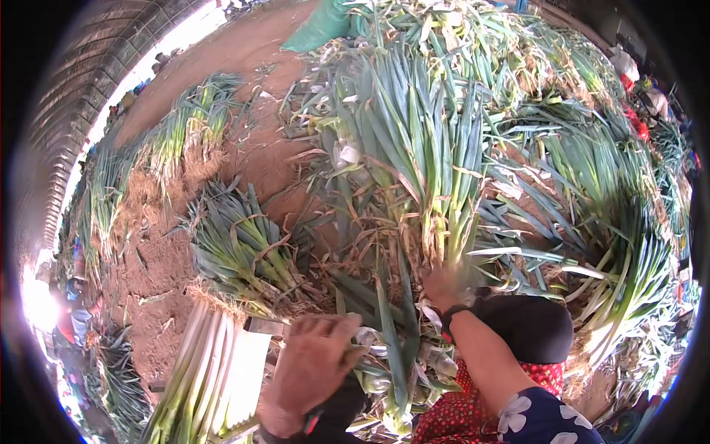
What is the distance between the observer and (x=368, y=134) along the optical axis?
86.5cm

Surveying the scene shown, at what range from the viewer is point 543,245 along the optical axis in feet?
2.258

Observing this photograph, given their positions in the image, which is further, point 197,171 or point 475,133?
point 197,171

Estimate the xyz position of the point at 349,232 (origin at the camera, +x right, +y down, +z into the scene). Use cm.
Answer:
(-4.7, 1.2, 84.6)

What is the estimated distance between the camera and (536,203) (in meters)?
0.764

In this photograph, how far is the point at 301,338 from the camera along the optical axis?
245 mm

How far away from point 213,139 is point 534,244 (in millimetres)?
1798

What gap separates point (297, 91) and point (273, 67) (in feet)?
2.289

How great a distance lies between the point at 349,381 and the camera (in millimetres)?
572

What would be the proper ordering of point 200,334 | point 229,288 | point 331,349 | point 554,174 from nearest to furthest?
1. point 331,349
2. point 200,334
3. point 229,288
4. point 554,174

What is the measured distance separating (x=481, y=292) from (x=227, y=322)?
773mm

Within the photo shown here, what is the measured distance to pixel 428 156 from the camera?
29.69 inches

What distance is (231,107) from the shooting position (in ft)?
4.385

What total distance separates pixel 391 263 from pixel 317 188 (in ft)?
1.478

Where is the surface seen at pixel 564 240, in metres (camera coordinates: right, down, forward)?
(0.891, 0.047, 0.697)

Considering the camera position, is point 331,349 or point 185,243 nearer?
point 331,349

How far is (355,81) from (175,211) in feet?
4.425

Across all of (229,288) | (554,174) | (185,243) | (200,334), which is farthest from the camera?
(185,243)

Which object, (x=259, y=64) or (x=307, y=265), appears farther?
(x=259, y=64)

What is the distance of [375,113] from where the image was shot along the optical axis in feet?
2.779

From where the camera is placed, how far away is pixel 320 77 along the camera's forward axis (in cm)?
129.5

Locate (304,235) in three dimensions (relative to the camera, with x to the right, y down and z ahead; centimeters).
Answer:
(-22.8, 2.3, 88.1)

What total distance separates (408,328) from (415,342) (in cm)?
5.4
